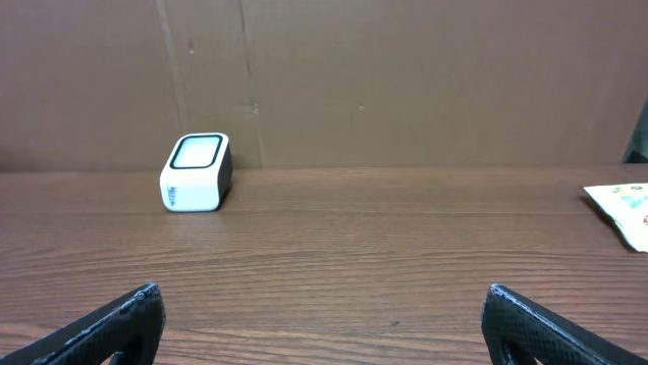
**What's the distance from my viewpoint to the spot at (x=175, y=102)?**
It's 61.3 centimetres away.

**Looking at this photo, what's the depth of the spot at (x=96, y=156)?**
The camera is 67.4 centimetres from the spot at (x=96, y=156).

**Please report the distance between the lens and the spot at (x=378, y=67).**
Roughly 56.4 centimetres.

**Say which is nearer to the lens: the spot at (x=270, y=195) or the spot at (x=531, y=276).**
The spot at (x=531, y=276) is closest.

**How far away from the viewer does the spot at (x=46, y=57) sit?**
It's about 59.4 centimetres away.

**Tell me the distance between the camera and the spot at (x=273, y=301).**
Roughly 34.2 centimetres.

**Give the 3D distance separating the spot at (x=96, y=156) and the spot at (x=273, y=301).**
Estimated: 56.2 centimetres.

